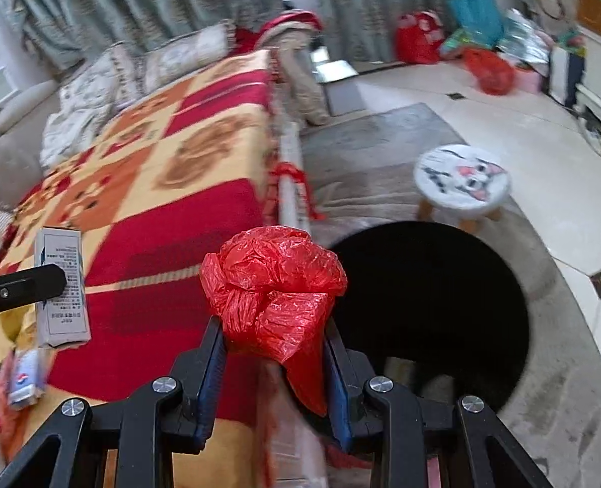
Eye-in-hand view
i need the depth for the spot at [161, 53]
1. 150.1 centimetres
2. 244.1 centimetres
1
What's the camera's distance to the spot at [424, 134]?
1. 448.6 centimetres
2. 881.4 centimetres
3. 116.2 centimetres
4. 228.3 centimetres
3
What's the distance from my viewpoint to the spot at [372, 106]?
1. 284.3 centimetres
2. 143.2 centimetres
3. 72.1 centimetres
2
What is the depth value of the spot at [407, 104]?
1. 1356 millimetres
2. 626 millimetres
1
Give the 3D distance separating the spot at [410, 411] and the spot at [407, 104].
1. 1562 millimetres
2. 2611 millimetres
1
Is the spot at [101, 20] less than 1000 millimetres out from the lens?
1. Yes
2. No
2
